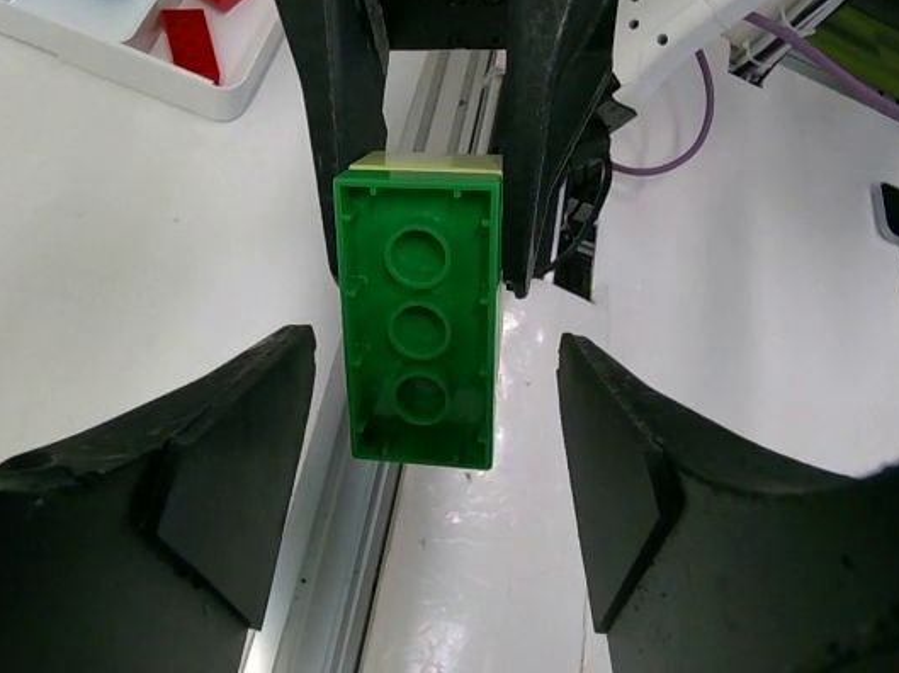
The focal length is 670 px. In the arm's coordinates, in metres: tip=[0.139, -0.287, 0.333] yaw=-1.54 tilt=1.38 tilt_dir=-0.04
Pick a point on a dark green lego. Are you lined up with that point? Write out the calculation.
Dark green lego: pixel (420, 335)
Spot straight below the gripper: (431, 345)
Gap right in the image ≈ -0.005 m
Gap up in the image ≈ 0.000 m
Image right, in the arm's axes = (cos(yaw), sin(yaw)) = (cos(-1.54), sin(-1.54)) = (0.031, -1.000)
Image up, in the arm's axes = (-sin(yaw), cos(yaw)) = (1.000, 0.031)
Move = gap right × image right + gap up × image up = -0.005 × (0.031, -1.000) + 0.000 × (1.000, 0.031) = (0.000, 0.005) m
New position = tip + move = (0.139, -0.287) + (0.000, 0.005) = (0.139, -0.282) m
Length of the move = √(0.000² + 0.005²) = 0.005 m
Lined up (within 0.02 m)? 0.005 < 0.02, so yes
